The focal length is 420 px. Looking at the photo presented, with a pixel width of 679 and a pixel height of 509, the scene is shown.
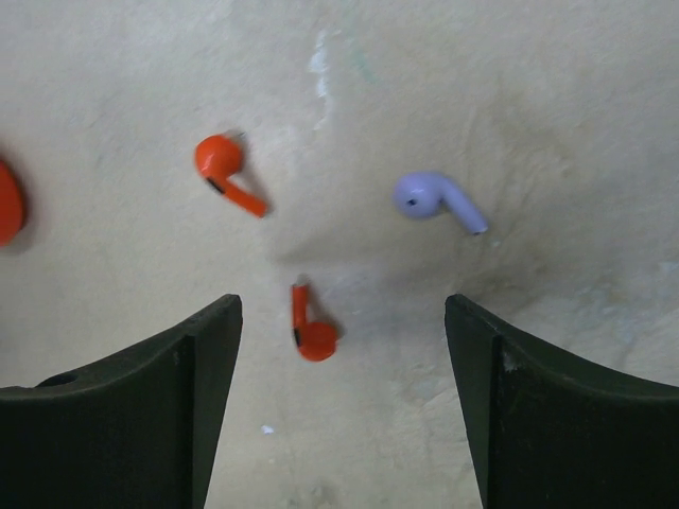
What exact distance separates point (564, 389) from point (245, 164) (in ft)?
0.41

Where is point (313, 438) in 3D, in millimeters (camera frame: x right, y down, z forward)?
(-16, 86, 200)

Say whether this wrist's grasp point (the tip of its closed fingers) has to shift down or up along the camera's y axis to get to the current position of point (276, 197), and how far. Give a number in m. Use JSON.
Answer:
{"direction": "up", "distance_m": 0.039}

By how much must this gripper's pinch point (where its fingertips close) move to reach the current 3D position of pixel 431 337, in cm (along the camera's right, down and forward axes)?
(3.5, 1.5, 1.5)

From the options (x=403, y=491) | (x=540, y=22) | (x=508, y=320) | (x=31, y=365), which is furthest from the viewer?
(x=31, y=365)

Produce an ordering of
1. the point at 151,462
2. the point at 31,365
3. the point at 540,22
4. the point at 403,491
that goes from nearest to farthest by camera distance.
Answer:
the point at 151,462, the point at 540,22, the point at 403,491, the point at 31,365

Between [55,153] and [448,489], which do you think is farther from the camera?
[448,489]

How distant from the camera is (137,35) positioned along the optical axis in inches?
5.64

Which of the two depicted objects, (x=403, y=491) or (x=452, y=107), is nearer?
(x=452, y=107)

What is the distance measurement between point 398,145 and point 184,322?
8.7 cm

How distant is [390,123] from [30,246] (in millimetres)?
174

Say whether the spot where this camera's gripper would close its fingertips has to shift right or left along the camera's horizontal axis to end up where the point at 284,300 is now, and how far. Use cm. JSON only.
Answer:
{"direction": "left", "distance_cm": 2.4}

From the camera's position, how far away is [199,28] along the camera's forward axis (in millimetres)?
138

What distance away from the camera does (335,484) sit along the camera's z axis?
0.21 m

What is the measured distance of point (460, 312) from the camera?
0.431ft

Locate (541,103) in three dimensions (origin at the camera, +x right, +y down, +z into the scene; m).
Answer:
(0.059, -0.048, 0.126)

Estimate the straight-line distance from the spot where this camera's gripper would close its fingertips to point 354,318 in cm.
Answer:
2.1

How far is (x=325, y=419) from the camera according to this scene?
193 mm

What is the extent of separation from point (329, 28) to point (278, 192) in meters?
0.06

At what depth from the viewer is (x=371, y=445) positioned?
19.4 centimetres

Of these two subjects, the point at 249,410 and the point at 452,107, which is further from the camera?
the point at 249,410

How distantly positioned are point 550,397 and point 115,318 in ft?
0.63

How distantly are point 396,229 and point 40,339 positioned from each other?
0.19m

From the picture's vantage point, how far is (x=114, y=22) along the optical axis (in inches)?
5.64

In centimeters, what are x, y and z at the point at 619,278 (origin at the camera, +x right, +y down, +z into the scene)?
(9.3, 0.6, 14.1)

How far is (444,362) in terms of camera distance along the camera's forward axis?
168 millimetres

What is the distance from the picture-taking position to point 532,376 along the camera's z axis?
81mm
